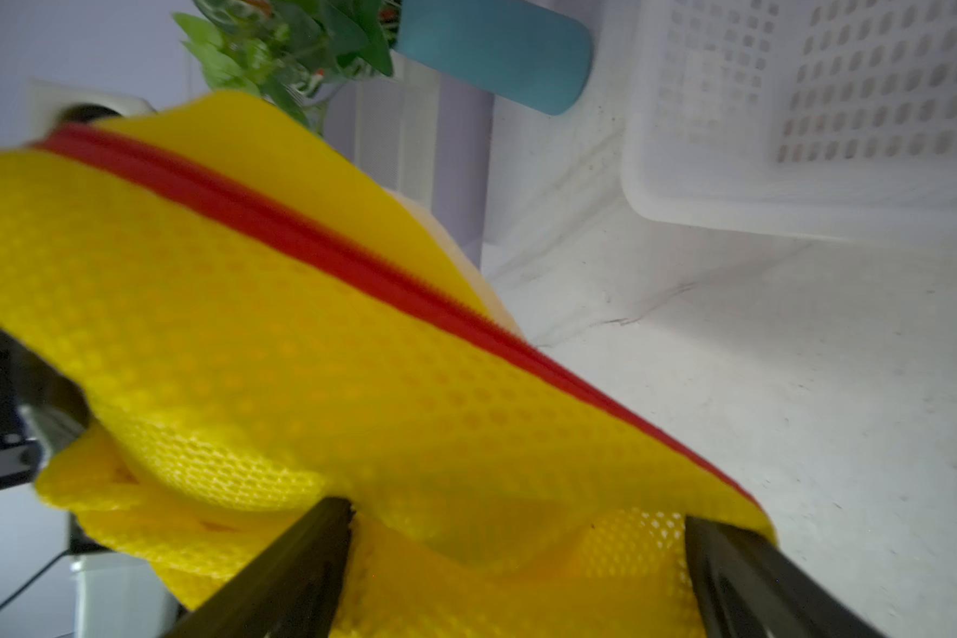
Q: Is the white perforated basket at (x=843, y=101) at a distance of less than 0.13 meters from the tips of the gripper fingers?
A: no
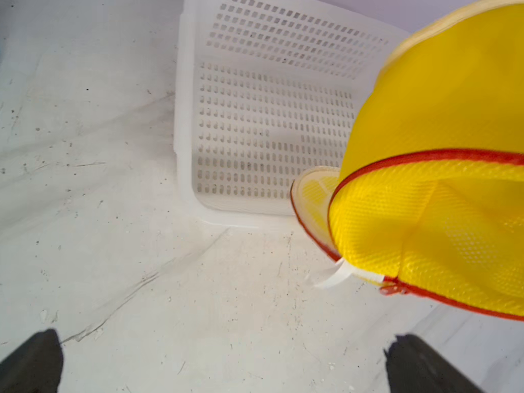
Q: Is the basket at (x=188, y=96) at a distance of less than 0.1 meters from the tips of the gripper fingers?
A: no
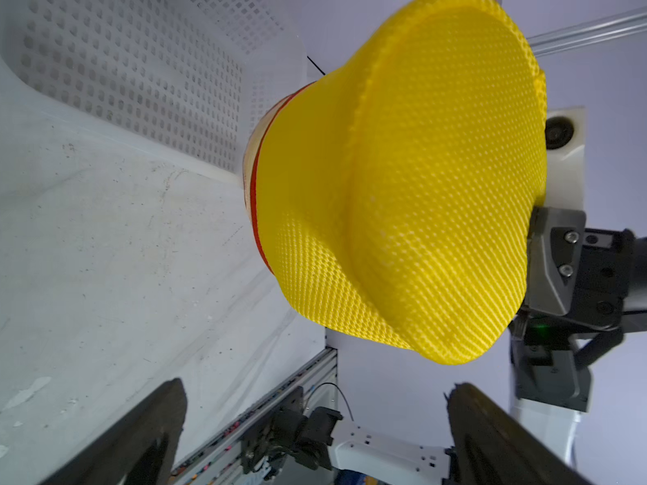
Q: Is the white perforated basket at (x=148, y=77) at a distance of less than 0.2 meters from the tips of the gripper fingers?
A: no
